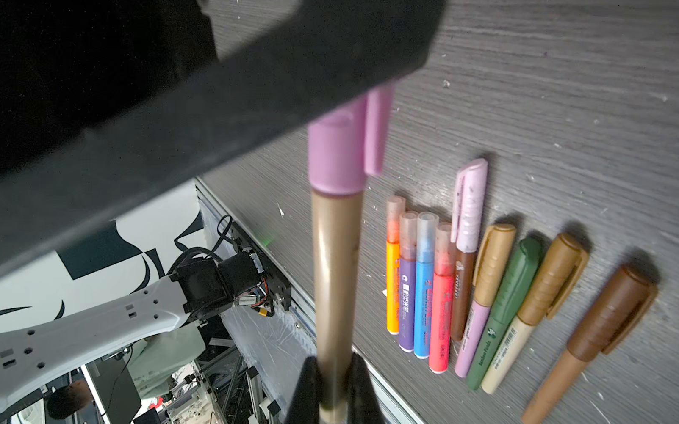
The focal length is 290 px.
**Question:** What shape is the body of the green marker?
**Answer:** A long, thin cylinder

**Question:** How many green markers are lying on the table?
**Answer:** There is one green marker on the table.

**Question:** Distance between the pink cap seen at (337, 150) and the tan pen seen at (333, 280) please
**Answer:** Around 3.0 centimeters.

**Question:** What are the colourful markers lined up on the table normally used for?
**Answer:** Drawing, colouring or writing

